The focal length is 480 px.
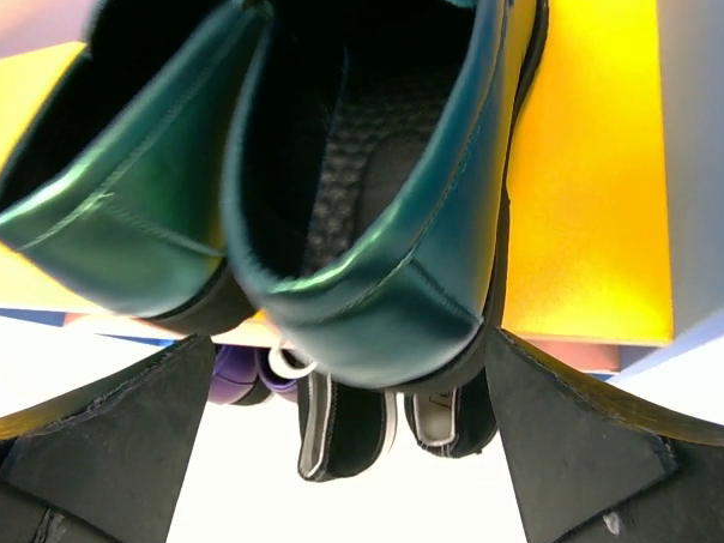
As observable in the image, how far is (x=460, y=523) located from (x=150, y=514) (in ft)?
1.239

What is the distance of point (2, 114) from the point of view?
0.335 m

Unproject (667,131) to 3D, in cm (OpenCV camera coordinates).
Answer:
(11.3, -5.2, 17.3)

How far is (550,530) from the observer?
0.319ft

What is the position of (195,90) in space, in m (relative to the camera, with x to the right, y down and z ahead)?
(-0.058, -0.064, 0.167)

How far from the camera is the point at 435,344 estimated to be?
0.139 m

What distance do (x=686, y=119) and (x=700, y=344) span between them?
0.245ft

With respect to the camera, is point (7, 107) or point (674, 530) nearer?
point (674, 530)

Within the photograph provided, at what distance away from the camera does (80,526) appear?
79mm

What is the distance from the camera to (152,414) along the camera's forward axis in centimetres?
10.6

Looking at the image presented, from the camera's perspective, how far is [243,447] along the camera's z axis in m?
0.508

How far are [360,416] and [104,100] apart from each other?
0.684ft

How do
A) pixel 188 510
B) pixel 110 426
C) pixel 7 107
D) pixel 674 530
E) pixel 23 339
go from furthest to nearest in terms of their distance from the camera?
pixel 23 339, pixel 188 510, pixel 7 107, pixel 110 426, pixel 674 530

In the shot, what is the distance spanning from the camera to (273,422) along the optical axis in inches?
19.86

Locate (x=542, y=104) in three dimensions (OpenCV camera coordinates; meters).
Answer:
(0.074, -0.068, 0.194)

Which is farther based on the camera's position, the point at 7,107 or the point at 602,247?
the point at 7,107

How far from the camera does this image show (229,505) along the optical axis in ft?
1.624

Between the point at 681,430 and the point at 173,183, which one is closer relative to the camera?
the point at 681,430

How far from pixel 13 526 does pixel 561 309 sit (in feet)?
0.535

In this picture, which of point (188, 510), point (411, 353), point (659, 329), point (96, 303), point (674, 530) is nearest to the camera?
point (674, 530)

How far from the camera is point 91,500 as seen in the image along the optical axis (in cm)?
8.2

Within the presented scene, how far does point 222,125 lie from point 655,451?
0.170m

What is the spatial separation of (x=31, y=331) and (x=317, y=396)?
0.605 metres
